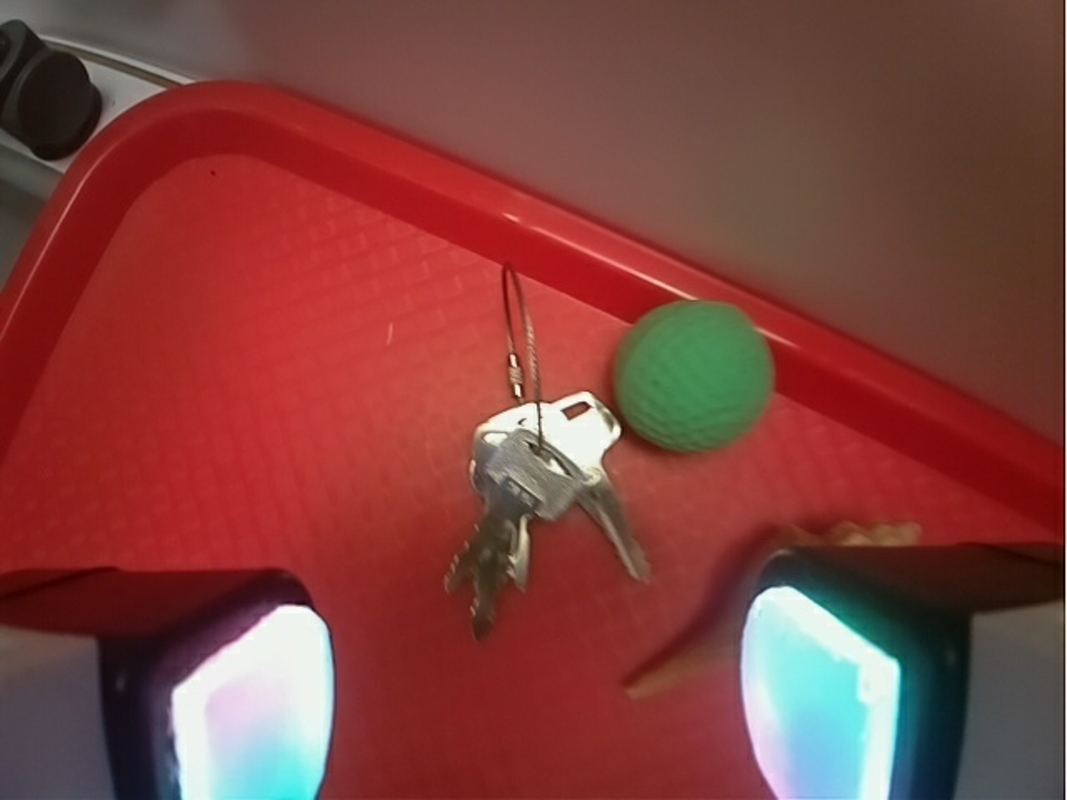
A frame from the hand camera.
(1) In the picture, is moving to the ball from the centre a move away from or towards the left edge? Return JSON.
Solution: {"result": "away from"}
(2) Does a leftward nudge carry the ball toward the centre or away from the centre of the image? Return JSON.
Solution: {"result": "toward the centre"}
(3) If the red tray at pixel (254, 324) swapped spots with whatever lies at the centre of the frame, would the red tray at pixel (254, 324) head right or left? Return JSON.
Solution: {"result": "right"}
